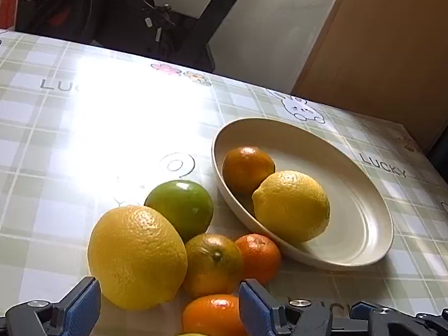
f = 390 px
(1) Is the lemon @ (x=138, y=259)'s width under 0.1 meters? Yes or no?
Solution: Yes
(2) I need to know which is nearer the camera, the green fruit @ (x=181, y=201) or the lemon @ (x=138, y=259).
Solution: The lemon
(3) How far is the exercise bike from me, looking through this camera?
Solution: Roughly 1.094 meters
